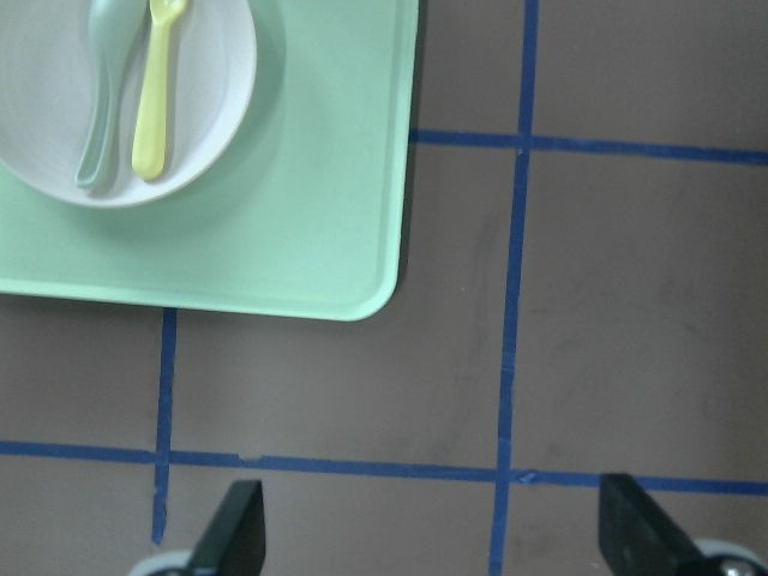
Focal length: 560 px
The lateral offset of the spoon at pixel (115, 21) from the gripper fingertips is 19.6 centimeters to the left.
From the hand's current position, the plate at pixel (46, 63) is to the left.
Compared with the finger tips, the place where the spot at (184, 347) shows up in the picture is higher.
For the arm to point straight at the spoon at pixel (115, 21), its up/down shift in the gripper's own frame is 21.6 centimeters up.
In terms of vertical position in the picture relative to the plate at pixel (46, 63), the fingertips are further down.
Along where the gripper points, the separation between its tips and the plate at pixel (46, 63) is 24.2 centimeters.
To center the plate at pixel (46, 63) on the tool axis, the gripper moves 25.0 centimeters to the left and 19.1 centimeters up.
